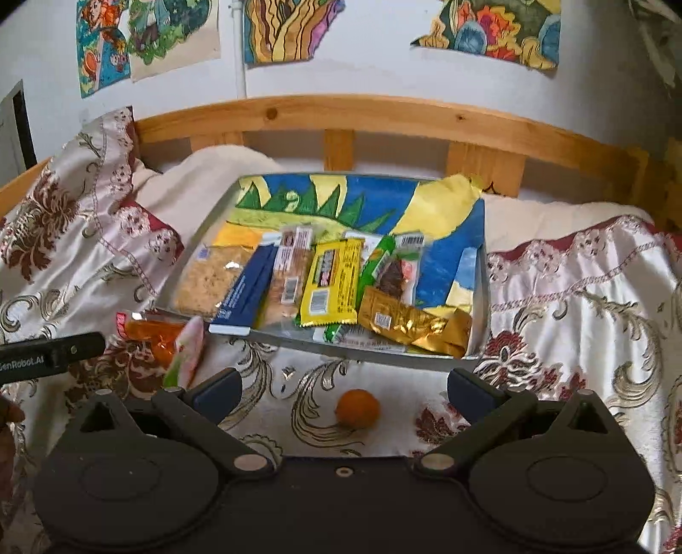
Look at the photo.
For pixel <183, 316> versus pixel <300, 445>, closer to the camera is pixel <300, 445>.
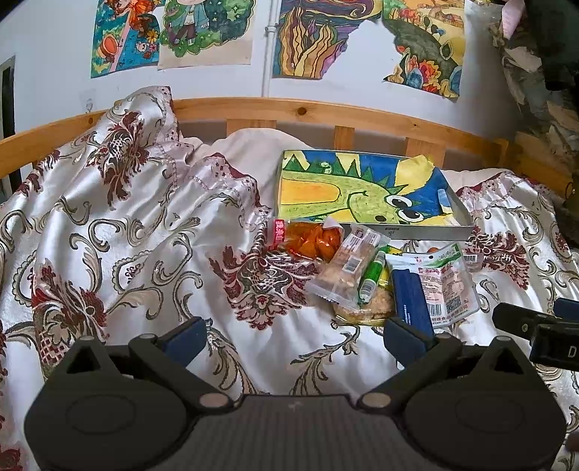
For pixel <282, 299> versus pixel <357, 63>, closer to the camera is pixel <282, 299>.
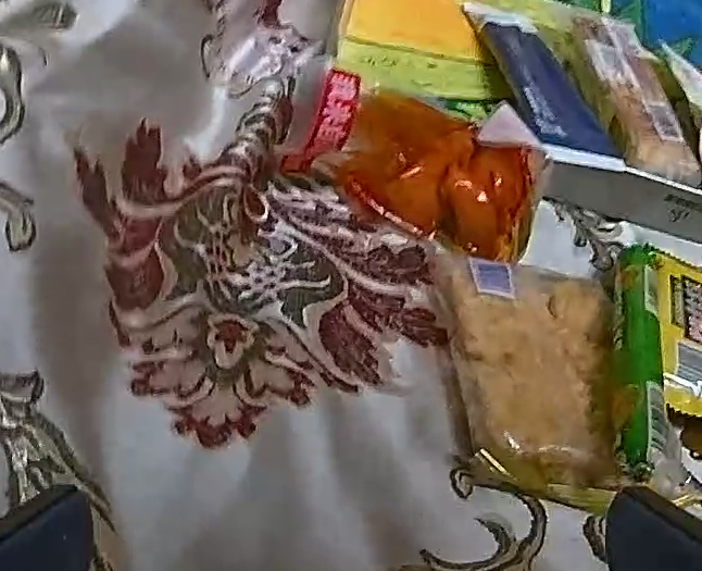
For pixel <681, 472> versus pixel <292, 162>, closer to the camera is pixel <681, 472>.
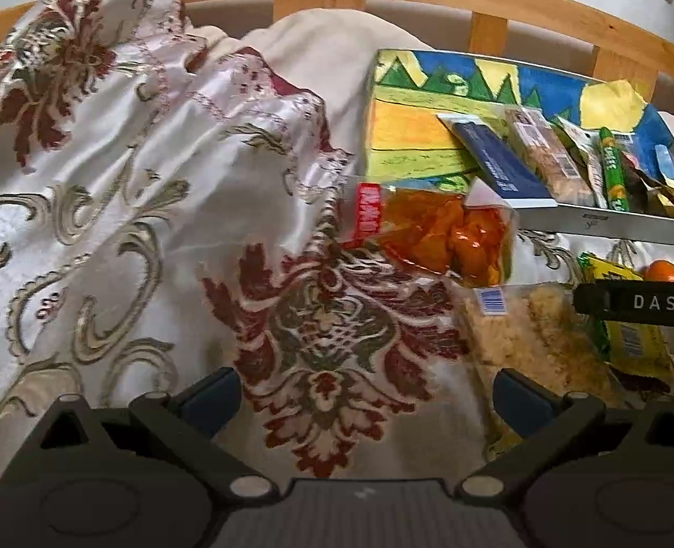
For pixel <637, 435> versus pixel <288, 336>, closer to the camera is pixel <637, 435>.
